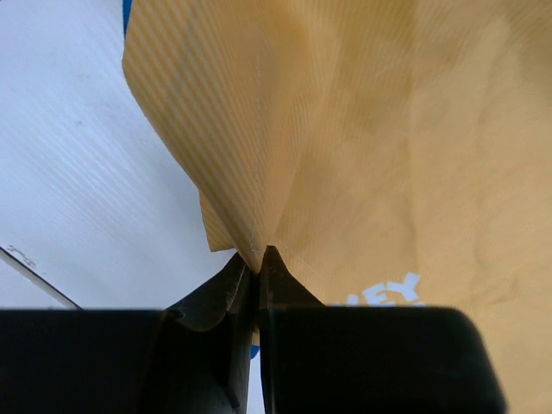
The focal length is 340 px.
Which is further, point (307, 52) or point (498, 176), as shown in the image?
point (498, 176)

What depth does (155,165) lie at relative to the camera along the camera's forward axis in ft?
0.592

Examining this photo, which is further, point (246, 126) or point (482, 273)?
point (482, 273)

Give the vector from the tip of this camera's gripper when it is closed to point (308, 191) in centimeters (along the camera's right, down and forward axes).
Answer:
(2.5, -2.8, 3.5)

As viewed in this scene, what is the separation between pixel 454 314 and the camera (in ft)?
0.115

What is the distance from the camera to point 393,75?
0.510ft

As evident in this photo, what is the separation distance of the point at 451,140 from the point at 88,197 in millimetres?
200

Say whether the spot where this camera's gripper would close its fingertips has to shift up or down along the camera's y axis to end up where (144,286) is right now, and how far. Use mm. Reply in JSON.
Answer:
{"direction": "down", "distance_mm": 33}

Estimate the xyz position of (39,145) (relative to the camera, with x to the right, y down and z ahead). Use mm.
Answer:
(-122, -35, 174)

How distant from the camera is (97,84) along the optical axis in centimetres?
15.9

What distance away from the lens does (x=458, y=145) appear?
176 millimetres

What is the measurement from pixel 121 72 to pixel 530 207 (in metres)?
0.231

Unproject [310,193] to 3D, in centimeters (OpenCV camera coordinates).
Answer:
(2.1, -1.0, 18.5)

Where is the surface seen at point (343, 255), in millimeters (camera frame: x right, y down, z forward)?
(44, 27, 210)

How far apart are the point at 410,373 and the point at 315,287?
0.195 m

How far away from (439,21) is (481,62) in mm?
30

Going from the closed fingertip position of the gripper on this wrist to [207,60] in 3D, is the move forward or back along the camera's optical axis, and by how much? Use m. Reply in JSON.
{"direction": "back", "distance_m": 0.028}

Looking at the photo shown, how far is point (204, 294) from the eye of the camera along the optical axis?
0.288 feet

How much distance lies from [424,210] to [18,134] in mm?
223

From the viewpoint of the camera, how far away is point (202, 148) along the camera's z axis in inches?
5.22

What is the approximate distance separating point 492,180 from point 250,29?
151mm

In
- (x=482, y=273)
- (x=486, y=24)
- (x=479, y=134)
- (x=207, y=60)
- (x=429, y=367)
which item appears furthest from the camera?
(x=482, y=273)

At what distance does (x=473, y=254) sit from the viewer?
0.210 meters

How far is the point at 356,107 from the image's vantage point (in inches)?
6.41

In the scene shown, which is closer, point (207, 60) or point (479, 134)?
point (207, 60)

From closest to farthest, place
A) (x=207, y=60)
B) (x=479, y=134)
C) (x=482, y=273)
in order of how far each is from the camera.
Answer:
1. (x=207, y=60)
2. (x=479, y=134)
3. (x=482, y=273)

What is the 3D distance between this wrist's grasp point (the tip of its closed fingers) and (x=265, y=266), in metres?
0.038
